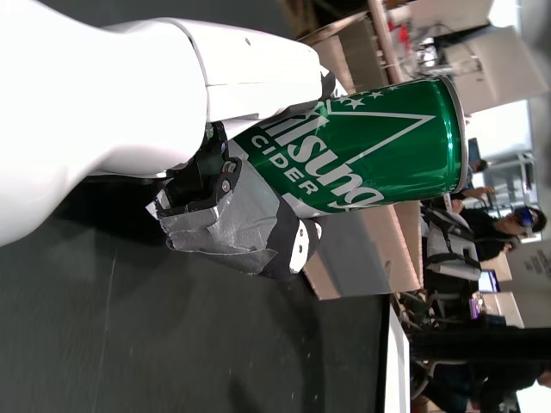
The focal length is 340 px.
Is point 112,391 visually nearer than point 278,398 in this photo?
Yes

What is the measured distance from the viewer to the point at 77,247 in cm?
14.2

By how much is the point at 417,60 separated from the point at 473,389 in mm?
2337

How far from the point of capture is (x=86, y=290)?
142 millimetres

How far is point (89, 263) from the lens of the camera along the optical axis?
145mm

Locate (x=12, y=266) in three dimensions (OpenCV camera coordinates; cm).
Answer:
(-9.6, 2.1, 12.0)

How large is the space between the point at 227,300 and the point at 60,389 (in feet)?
0.342

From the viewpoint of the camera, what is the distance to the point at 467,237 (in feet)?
5.772

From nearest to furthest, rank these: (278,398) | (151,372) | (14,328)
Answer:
(14,328) < (151,372) < (278,398)

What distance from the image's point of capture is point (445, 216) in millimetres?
1770

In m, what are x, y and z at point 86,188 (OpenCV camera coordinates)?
(-0.088, -0.009, 0.152)

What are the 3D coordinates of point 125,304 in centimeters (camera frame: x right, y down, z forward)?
(-7.2, 4.5, 15.5)

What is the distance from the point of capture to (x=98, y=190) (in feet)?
0.513

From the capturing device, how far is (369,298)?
1.577 feet

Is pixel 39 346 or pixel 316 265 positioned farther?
pixel 316 265

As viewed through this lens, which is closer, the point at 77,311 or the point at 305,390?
the point at 77,311

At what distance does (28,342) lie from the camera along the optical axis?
12.0cm

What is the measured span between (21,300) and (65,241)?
27 millimetres

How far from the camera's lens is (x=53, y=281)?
131mm

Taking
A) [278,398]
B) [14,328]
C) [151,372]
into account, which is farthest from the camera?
[278,398]

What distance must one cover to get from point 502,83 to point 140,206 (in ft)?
5.690

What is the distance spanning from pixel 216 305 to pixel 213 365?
0.109 ft
